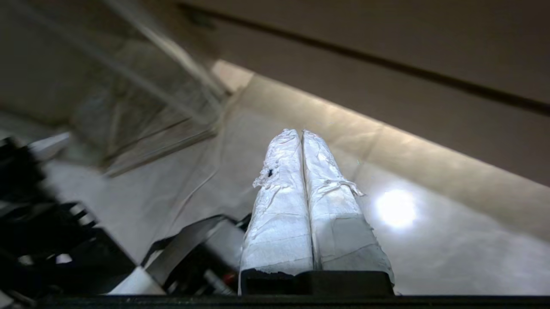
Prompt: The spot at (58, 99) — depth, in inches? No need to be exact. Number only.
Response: 45

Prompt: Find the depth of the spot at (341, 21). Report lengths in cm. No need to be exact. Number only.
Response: 42

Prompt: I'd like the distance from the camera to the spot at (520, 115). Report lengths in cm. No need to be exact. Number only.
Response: 41

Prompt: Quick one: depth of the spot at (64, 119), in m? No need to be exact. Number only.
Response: 1.17

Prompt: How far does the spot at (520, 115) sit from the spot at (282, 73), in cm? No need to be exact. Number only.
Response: 53

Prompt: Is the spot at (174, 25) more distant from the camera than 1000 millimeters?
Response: no

